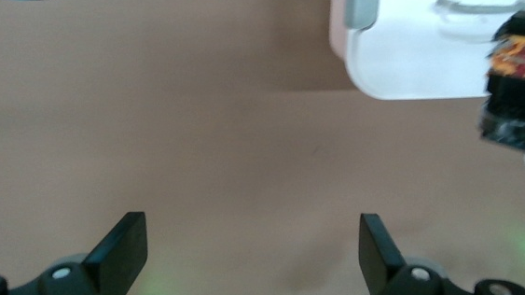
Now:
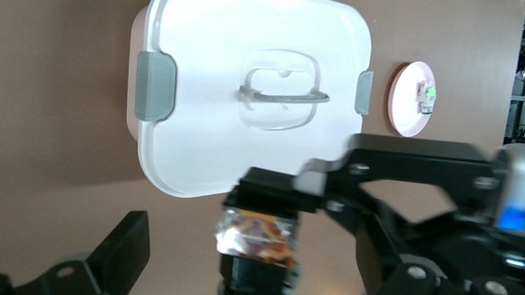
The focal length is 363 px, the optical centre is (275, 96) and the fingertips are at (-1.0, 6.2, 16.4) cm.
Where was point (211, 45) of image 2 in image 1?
out of view
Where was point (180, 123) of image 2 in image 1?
[381, 33]
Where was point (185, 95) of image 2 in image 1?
[386, 8]
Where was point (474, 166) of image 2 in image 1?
out of view
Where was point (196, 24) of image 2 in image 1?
out of view
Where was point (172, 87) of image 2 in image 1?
out of view
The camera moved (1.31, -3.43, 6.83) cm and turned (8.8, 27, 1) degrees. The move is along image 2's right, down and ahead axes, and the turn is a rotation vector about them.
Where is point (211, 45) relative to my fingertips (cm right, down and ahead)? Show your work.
Same point in image 1: out of view, so can't triangulate
Depth by eye ≈ 37.3 cm
Right of the camera = (x - centre x) × depth / focal length = (211 - 275) × 37.3 / 363 = -6.6 cm
Down from the camera = (y - centre y) × depth / focal length = (45 - 96) × 37.3 / 363 = -5.2 cm
Offset = (right, down, depth) - fingertips = (-6.6, -5.2, 37.3) - (-1.0, 6.2, 16.4) = (-5.6, -11.4, 20.9) cm
If I closed now, would that point be between the fingertips? no
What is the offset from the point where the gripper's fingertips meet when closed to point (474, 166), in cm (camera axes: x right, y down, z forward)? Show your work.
Same point in image 1: out of view, so can't triangulate
Depth by eye ≈ 16.7 cm
Right of the camera ≈ 9.3 cm
Down from the camera ≈ 3.3 cm
Offset = (right, down, depth) - fingertips = (9.3, 3.3, 16.7) - (-1.0, 6.2, 16.4) = (10.3, -2.9, 0.3) cm
If I closed now, would that point be between the fingertips? no
